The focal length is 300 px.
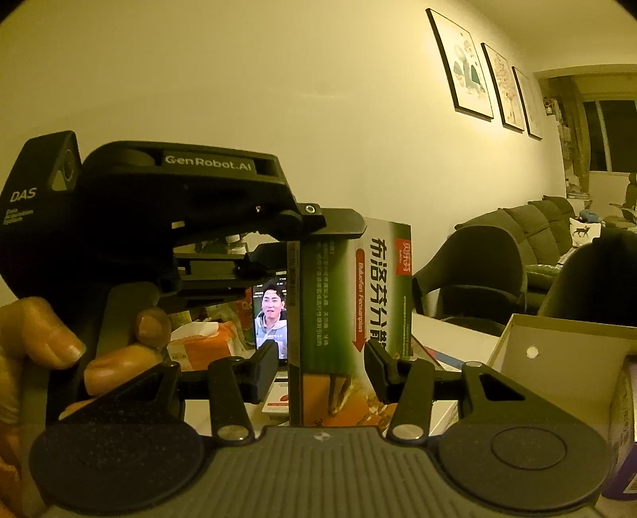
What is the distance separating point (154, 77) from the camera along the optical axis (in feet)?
2.041

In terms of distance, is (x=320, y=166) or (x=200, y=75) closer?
(x=200, y=75)

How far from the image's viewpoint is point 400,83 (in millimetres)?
1111

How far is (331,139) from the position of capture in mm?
964

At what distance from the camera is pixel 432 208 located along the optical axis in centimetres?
130.8

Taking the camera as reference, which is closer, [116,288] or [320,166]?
[116,288]

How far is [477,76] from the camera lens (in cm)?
144.9

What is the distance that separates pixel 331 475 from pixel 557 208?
3145 millimetres

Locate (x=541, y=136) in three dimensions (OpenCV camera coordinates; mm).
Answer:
(2362, -1488, 2272)

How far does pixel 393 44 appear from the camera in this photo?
41.70 inches

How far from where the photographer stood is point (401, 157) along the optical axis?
115.7 centimetres

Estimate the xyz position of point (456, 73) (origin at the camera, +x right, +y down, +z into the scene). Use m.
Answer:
(0.788, -1.185, 1.310)

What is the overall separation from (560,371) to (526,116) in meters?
2.840

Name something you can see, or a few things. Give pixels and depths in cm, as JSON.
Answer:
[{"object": "orange tissue pack", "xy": [203, 343], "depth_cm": 51.7}, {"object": "open white box", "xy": [557, 359], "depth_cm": 27.7}]

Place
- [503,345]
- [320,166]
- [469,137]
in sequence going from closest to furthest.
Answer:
[503,345]
[320,166]
[469,137]

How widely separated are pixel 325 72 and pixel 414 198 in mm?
650

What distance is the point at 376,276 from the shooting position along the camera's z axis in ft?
0.567

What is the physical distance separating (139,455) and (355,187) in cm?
107.7
